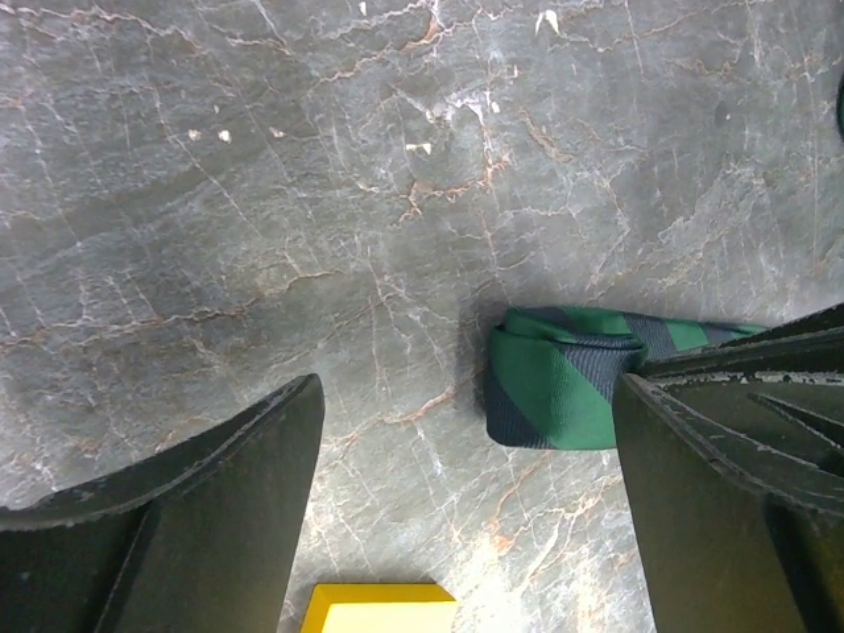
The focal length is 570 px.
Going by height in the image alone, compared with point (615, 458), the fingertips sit higher.
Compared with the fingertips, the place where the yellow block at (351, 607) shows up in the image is lower.
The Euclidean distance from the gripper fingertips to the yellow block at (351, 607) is 8.1 cm.
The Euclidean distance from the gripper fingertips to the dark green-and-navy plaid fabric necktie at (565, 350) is 4.6 cm.
